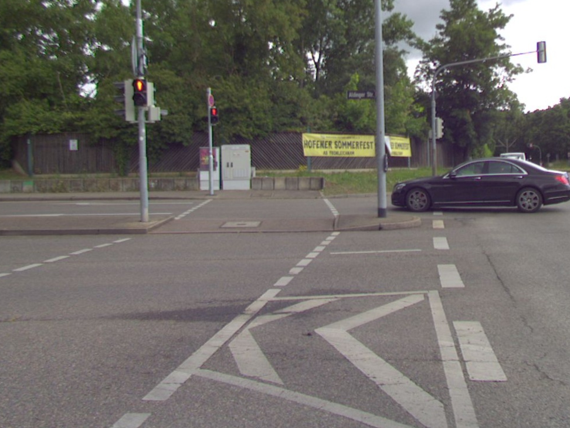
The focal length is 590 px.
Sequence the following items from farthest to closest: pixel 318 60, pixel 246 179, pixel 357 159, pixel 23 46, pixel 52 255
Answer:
pixel 318 60
pixel 23 46
pixel 357 159
pixel 246 179
pixel 52 255

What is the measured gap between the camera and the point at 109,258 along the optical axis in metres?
10.0

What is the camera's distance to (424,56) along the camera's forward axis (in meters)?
39.4

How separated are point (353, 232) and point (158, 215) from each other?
6.56m

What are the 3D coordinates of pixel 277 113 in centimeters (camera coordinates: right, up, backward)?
(-31, 437, -2631)

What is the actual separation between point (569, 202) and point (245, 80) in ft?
52.3

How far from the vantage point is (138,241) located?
39.9 ft

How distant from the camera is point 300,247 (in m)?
10.7

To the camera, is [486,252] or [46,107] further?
[46,107]

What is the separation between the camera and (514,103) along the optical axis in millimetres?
39219

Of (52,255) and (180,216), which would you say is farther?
(180,216)

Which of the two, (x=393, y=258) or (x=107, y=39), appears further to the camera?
(x=107, y=39)

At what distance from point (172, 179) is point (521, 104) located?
84.8 feet

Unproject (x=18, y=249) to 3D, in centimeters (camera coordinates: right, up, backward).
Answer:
(-477, -59, -1142)

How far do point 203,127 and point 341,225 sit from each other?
45.0ft

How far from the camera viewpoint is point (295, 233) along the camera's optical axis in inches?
500

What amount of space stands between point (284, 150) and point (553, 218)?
1479 centimetres

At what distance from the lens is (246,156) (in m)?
24.3

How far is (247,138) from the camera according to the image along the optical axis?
25.1 meters

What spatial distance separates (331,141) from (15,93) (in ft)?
45.2

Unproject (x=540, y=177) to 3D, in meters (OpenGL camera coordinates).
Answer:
(6.77, 0.91, -14.75)

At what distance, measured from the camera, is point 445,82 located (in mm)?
36967

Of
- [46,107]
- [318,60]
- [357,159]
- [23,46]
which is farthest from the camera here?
[318,60]
